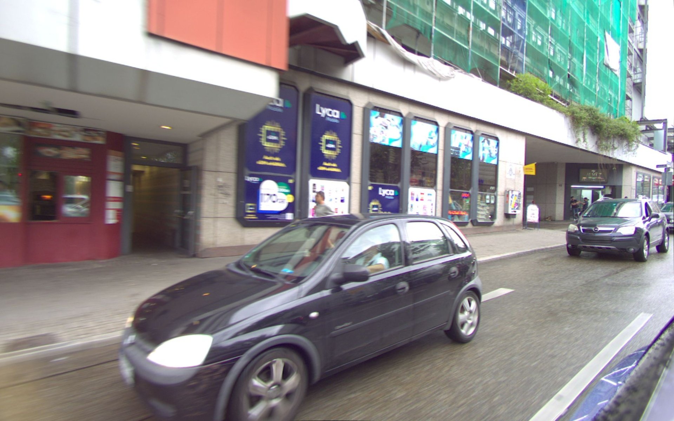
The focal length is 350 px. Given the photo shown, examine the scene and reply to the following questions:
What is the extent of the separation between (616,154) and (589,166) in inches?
137

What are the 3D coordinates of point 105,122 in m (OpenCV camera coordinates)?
(-4.66, -1.65, 7.16)

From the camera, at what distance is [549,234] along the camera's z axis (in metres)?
15.0

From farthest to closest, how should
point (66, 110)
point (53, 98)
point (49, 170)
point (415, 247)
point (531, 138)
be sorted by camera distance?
point (531, 138) > point (49, 170) > point (66, 110) > point (53, 98) > point (415, 247)

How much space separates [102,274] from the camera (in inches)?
252

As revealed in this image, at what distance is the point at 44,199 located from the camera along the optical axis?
41.8 feet

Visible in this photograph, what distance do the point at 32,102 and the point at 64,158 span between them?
6.42ft

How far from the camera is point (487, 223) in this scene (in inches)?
597

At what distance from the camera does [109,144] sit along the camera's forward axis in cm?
792

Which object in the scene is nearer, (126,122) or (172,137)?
(126,122)

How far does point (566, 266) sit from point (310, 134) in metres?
7.29

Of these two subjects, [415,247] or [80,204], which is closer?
[415,247]

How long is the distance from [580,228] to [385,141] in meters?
6.18

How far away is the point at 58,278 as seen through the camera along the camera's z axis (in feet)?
20.0

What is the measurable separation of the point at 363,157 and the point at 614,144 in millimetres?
20351

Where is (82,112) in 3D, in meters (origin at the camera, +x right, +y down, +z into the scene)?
(-4.59, -1.65, 6.39)

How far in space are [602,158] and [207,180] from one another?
27.0 m

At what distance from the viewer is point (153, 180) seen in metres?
12.9

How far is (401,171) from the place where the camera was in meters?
11.9

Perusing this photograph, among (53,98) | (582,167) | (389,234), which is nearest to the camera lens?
(389,234)

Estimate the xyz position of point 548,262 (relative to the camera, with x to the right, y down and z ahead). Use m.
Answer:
(5.66, 1.41, 9.12)

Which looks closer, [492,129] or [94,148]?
[94,148]

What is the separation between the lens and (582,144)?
64.6ft
